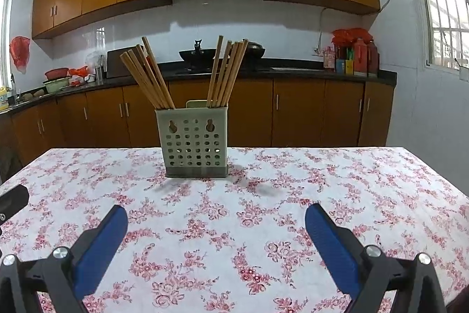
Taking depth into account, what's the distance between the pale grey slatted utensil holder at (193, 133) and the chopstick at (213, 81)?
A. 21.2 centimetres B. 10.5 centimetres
B.
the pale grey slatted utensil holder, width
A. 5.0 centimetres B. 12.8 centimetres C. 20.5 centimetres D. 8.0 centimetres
B.
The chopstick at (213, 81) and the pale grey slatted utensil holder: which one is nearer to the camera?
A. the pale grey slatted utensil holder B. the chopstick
B.
